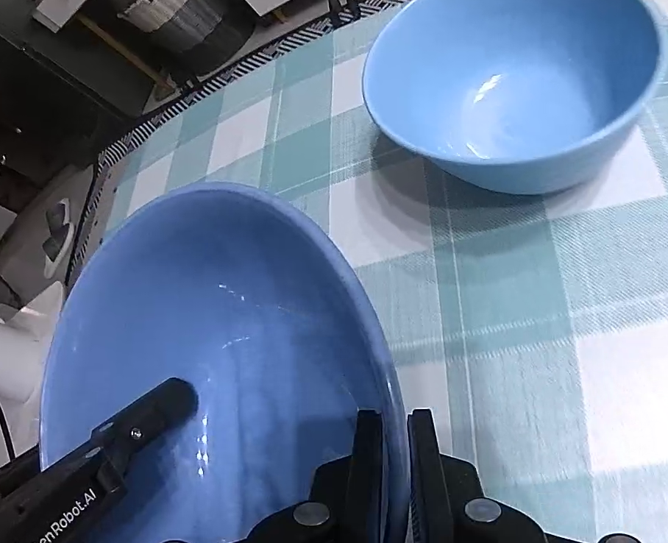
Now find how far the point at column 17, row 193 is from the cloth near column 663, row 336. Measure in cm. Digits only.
301.2

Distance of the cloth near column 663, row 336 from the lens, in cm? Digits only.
18.6

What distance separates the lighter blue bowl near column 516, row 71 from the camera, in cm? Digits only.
27.4

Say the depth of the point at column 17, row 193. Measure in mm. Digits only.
2248

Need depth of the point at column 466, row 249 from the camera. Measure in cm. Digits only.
26.7

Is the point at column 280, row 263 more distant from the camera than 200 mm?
No.

